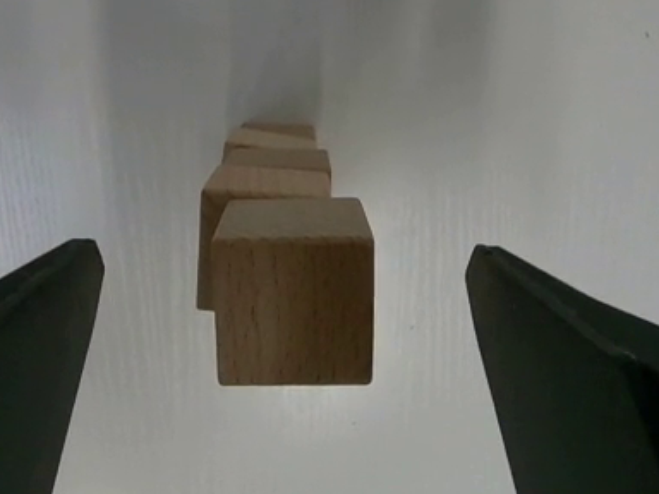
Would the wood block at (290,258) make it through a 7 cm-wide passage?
yep
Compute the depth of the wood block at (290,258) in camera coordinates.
The wood block at (290,258) appears at a camera distance of 5.5 in.
